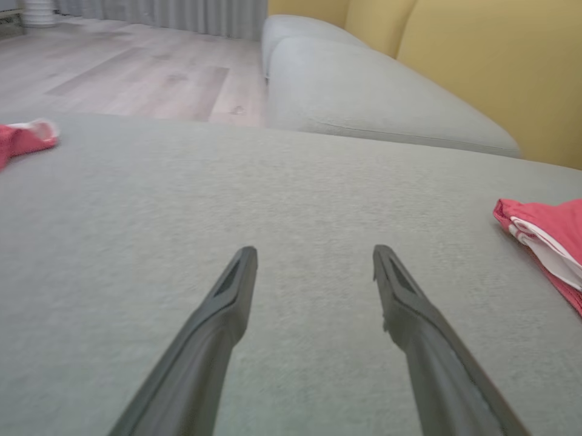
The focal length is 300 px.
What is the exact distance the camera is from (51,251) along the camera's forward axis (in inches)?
7.27

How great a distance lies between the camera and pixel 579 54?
1.868 feet

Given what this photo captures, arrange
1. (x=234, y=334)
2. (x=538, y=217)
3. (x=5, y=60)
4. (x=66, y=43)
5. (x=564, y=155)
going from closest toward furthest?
(x=234, y=334), (x=538, y=217), (x=564, y=155), (x=5, y=60), (x=66, y=43)

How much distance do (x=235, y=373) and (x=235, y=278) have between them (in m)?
0.079

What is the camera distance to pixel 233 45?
286.5 centimetres

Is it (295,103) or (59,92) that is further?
(59,92)

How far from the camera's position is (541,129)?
0.645 metres

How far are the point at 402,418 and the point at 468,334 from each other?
7.0 centimetres

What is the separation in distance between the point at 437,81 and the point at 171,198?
46.07 inches

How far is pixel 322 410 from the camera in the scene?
0.437ft

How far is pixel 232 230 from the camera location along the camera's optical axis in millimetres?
214

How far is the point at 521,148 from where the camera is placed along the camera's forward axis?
2.258ft

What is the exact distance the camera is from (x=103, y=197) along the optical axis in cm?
23.0

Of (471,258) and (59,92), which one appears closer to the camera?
(471,258)

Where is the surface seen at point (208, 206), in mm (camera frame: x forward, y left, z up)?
(232, 62, 8)

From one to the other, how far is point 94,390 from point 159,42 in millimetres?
3056

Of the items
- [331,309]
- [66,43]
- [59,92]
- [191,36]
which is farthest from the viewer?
[191,36]

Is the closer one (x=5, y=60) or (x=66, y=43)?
(x=5, y=60)

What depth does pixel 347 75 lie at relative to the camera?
0.774 metres

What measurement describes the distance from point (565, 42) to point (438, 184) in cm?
65.6

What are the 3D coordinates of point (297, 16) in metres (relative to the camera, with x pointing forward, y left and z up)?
(2.398, -0.053, 1.618)

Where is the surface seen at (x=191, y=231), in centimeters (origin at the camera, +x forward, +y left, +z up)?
(20.9, 6.8, -1.0)

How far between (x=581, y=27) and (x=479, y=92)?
0.290 m
